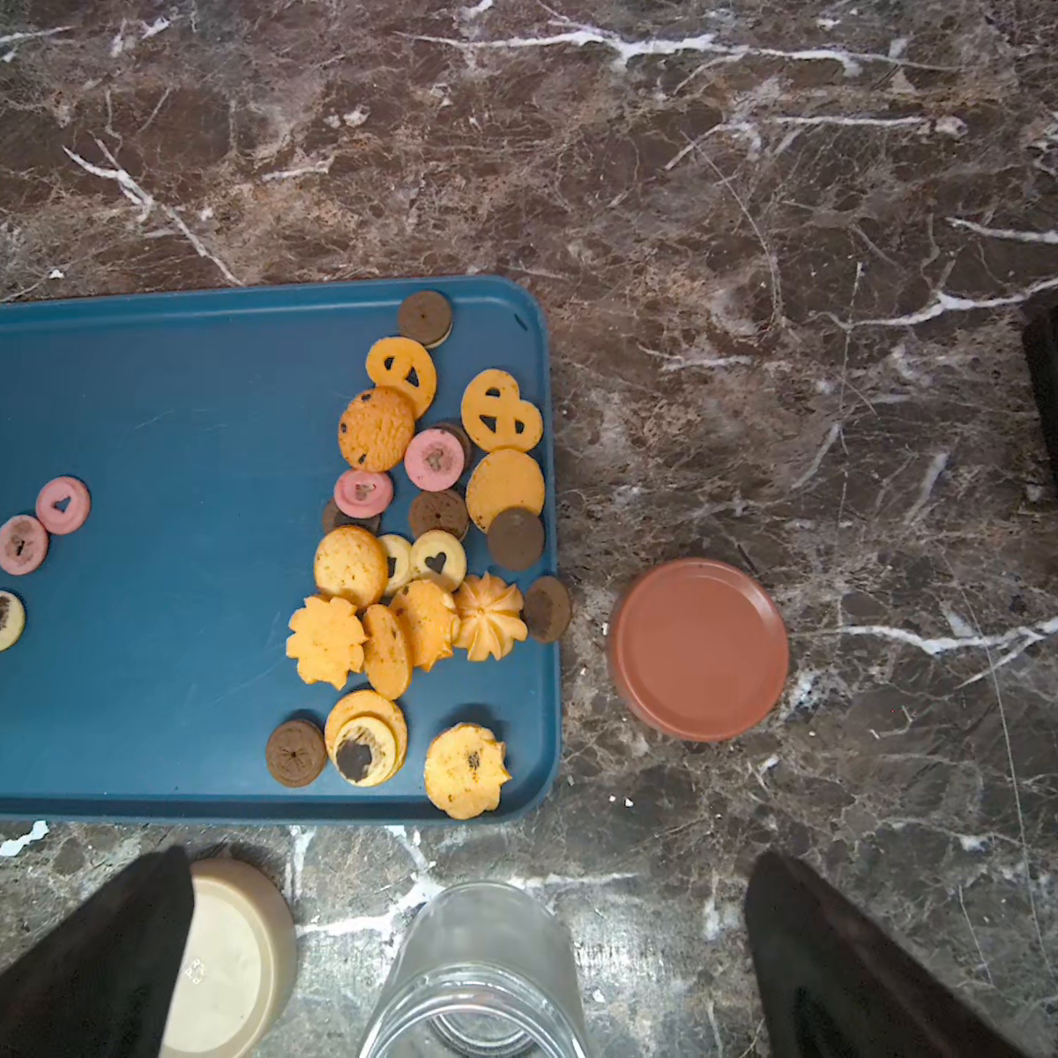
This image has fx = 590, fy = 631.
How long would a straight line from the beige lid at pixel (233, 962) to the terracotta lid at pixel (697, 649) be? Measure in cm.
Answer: My estimate is 25.8 centimeters.
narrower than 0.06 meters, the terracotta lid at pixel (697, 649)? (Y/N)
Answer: N.
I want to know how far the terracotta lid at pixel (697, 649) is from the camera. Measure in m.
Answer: The terracotta lid at pixel (697, 649) sits about 0.282 meters away.
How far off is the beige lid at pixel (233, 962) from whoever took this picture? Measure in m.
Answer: Somewhere near 0.278 meters.
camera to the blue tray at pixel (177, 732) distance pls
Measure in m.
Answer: Around 0.310 meters.
